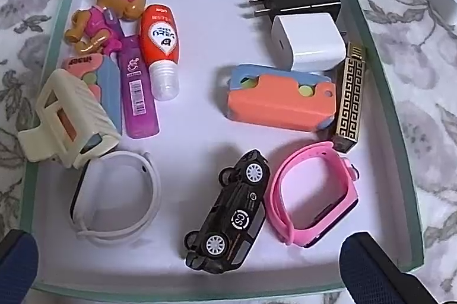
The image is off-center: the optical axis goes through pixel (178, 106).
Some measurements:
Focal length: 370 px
Q1. Could you estimate the x, y, z coordinates of the black toy car relative to the camera? I'd like them in centimeters, and the axes are x forward, y left, z up.
A1. (17.5, -1.7, -5.9)

Q2. Provide the 3D position vector of the small orange-red bottle in the camera's frame, axes x forward, y left, z up, in centimeters.
A2. (25.1, 2.0, 7.1)

Q3. camera frame is x forward, y left, z up. where is the pink smartwatch, in centimeters?
A3. (20.9, -9.4, -2.4)

